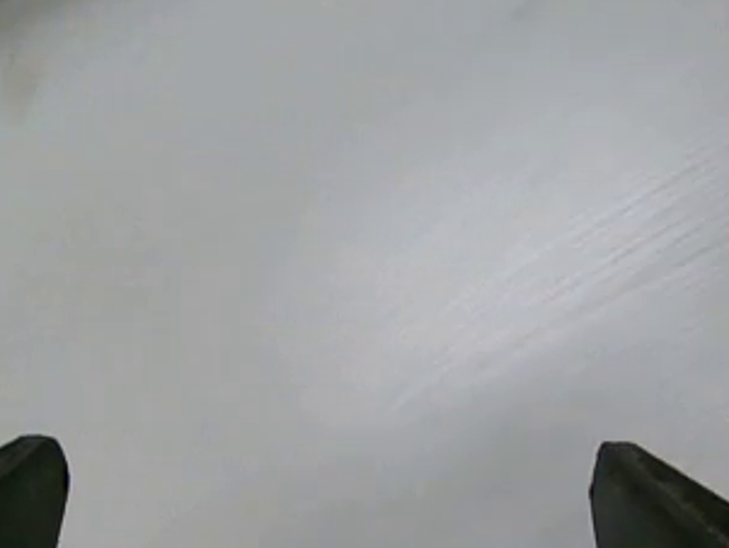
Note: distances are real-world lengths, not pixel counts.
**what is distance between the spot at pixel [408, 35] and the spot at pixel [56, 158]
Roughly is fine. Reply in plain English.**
Somewhere around 18 cm.

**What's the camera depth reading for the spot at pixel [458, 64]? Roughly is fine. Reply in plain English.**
Its depth is about 44 cm.

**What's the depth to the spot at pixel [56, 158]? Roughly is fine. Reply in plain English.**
Estimated at 48 cm.

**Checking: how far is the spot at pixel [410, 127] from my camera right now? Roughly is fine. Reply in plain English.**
About 44 cm from the camera.

